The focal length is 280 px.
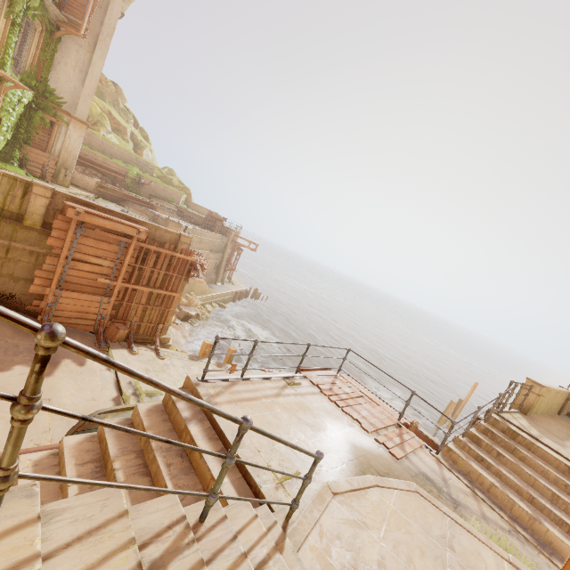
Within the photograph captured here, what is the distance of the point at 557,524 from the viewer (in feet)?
18.7

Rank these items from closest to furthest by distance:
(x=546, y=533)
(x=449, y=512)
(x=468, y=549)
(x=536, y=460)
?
(x=468, y=549), (x=449, y=512), (x=546, y=533), (x=536, y=460)

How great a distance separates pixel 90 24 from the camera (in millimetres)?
16406

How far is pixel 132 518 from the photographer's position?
197 cm

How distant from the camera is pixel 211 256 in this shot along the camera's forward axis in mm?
32594

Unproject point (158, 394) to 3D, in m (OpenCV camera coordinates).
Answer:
(-4.66, 4.00, 10.46)

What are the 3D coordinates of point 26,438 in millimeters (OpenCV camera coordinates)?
(-5947, 3531, 6551)

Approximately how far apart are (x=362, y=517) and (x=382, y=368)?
3960cm

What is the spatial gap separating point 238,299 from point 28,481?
114ft

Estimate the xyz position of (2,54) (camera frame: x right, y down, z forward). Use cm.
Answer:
(-1375, -1120, 1386)

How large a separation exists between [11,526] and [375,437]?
657cm

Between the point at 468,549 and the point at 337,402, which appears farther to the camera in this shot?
the point at 337,402

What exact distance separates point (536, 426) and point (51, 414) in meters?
14.1

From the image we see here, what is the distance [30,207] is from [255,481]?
36.7 feet

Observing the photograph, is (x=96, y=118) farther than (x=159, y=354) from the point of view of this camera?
Yes

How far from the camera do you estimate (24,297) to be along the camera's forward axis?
10352 millimetres

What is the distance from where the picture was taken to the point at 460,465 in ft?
22.4

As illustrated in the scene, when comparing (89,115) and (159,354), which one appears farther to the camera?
(89,115)

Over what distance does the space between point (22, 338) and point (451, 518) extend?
1233 centimetres

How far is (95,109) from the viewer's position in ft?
101

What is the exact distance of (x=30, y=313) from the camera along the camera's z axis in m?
10.5

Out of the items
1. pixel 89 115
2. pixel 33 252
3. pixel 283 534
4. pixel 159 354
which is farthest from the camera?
pixel 89 115

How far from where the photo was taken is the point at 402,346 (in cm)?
6588
